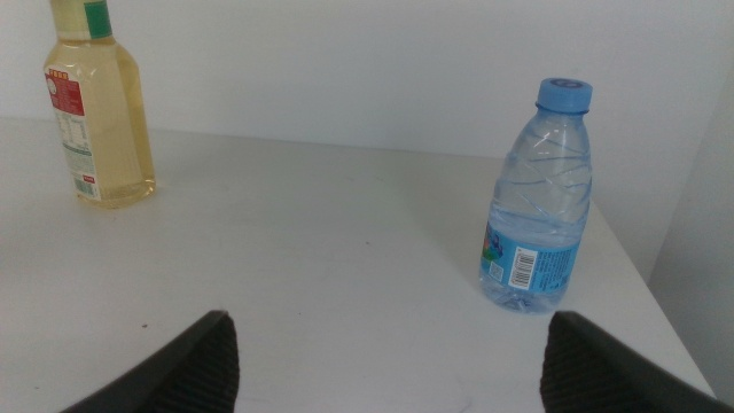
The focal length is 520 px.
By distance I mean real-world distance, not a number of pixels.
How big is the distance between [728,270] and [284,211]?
1.602 ft

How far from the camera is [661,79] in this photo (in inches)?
23.63

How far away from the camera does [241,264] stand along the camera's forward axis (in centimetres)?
42.0

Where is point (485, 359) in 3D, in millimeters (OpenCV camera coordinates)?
(79, 102, 345)

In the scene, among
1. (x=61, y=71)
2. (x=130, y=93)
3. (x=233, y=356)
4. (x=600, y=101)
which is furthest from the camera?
(x=600, y=101)

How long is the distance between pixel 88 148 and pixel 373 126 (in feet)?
1.062

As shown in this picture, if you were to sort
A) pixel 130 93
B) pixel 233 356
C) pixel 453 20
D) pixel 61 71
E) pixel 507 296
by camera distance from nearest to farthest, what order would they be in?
pixel 233 356 → pixel 507 296 → pixel 61 71 → pixel 130 93 → pixel 453 20

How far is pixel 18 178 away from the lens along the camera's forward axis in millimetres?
513

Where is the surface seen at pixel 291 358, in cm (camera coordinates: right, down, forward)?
(-4.8, 9.9, 33.5)

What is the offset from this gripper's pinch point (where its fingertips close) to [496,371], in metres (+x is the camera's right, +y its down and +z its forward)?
(0.077, 0.075, 0.218)

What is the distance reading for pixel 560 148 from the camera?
0.335 meters

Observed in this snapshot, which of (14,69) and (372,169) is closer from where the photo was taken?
(372,169)

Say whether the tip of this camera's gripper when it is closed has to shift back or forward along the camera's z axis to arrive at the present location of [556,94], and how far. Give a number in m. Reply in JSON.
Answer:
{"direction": "forward", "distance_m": 0.202}

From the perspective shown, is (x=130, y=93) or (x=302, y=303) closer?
(x=302, y=303)

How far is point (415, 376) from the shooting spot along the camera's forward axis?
328 mm

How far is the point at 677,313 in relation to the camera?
66.8cm

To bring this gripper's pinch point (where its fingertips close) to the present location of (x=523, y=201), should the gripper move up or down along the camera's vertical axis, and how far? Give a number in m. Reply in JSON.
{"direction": "up", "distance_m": 0.035}

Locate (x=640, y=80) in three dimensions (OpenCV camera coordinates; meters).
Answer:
(0.316, -0.144, 0.602)

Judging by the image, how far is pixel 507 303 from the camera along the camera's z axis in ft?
1.266

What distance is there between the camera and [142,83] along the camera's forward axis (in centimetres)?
63.8

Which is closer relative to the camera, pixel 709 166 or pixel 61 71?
pixel 61 71

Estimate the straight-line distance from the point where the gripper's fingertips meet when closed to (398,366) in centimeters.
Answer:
22.9

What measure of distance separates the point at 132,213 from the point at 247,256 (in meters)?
0.127

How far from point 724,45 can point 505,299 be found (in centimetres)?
43.0

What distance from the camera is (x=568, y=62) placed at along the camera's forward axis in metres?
0.596

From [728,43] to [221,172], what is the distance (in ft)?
1.891

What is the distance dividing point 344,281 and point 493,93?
0.333 meters
